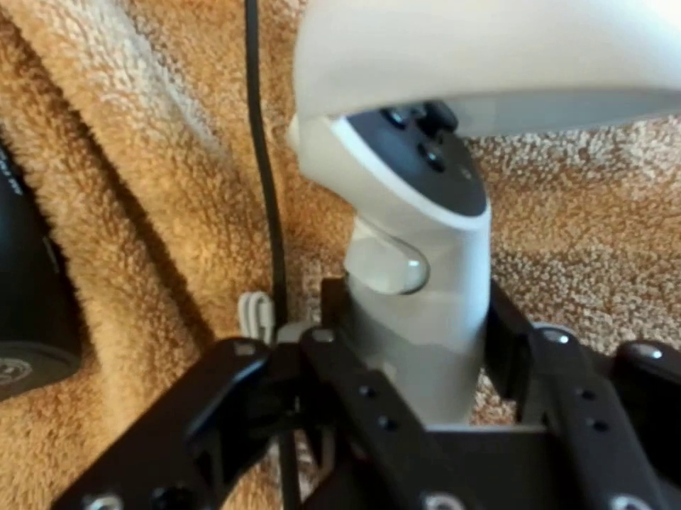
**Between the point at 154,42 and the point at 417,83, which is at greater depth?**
point at 154,42

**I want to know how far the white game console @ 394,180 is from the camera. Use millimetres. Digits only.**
118

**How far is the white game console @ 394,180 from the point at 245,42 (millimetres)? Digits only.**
80

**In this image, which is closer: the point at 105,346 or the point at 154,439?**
point at 154,439

